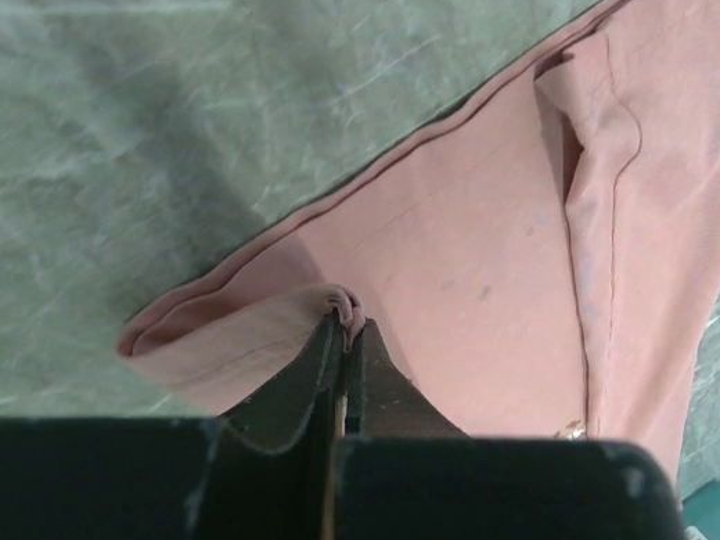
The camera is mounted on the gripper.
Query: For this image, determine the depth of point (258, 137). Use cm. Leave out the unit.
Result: 15.1
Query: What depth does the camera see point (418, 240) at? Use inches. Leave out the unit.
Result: 7.9
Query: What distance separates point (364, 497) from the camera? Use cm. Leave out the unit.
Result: 3.1
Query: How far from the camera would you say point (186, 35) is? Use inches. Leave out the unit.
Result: 5.0
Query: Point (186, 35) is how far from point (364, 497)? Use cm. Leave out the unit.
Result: 12.6
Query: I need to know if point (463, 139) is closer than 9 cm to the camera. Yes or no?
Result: no
